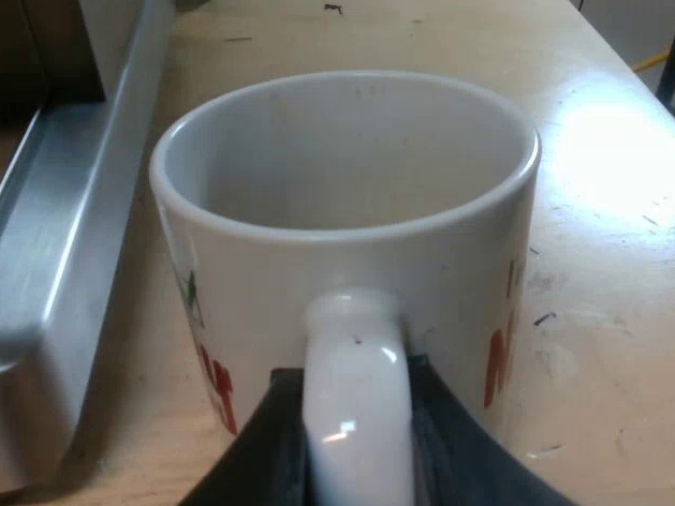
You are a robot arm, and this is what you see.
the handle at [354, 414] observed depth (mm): 91
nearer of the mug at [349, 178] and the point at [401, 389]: point at [401, 389]
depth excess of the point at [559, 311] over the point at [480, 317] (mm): 103
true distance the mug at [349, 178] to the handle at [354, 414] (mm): 104
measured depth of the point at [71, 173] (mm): 216
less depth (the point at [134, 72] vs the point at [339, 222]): point at [339, 222]
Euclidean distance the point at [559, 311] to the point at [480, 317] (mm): 115
